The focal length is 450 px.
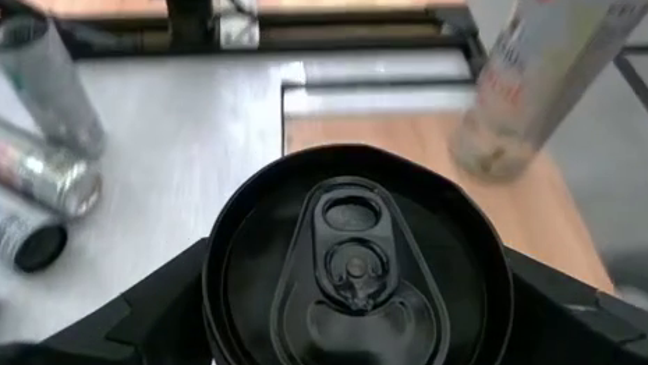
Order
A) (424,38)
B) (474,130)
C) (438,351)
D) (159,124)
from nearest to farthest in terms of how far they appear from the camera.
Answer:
(438,351), (474,130), (159,124), (424,38)

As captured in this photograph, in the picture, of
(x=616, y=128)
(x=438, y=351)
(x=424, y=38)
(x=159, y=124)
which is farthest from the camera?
(x=616, y=128)

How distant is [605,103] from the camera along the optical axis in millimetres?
1752

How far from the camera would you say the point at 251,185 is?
0.287 feet

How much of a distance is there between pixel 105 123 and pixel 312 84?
0.841 feet

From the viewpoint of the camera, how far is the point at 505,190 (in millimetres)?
324

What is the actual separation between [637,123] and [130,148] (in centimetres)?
182.8

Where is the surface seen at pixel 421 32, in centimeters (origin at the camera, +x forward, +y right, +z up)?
(63.5, 13.4, 20.8)

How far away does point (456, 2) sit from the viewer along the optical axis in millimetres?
690

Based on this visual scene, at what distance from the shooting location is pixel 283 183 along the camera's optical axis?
0.09 m

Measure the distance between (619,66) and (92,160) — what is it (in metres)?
2.07

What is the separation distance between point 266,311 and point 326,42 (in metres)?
0.57

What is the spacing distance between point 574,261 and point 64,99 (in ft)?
1.44

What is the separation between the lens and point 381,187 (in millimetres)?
92

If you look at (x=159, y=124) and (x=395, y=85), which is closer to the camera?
(x=159, y=124)

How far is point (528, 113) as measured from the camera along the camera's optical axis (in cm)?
26.9

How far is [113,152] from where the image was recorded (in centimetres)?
49.2

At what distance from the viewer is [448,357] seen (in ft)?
0.25

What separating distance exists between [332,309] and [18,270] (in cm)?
41.0

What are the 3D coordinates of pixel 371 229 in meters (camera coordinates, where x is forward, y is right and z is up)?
(0.085, 0.009, -0.009)

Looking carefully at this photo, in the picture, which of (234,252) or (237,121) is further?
(237,121)

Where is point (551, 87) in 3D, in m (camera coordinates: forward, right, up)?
(0.252, 0.123, 0.052)

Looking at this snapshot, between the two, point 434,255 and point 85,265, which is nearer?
point 434,255
